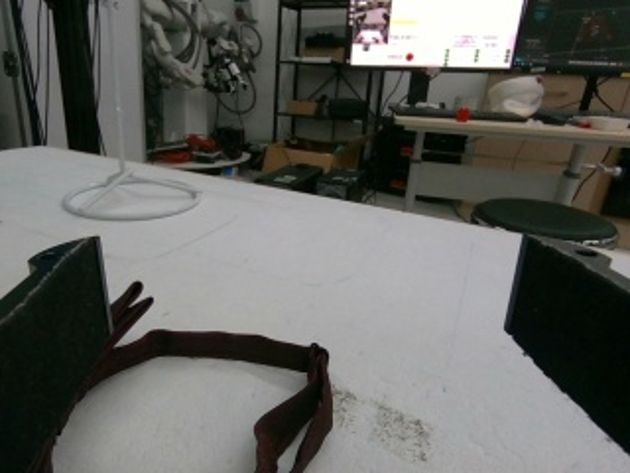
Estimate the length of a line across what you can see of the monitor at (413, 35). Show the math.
True size ~ 58.3 cm
Endpoints: (351, 35), (516, 35)
Apparent size = 516 - 351 = 165 px
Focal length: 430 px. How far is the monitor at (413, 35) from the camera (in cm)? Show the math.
Depth = focal length * true size / apparent size = 430 * 58.3 / 165 = 151.9 cm
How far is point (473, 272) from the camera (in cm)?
31.0
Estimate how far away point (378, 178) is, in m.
2.806
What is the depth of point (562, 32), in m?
1.501
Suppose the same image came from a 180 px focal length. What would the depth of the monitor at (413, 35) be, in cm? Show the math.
Depth = focal length * true size / apparent size = 180 * 58.3 / 165 = 63.6 cm
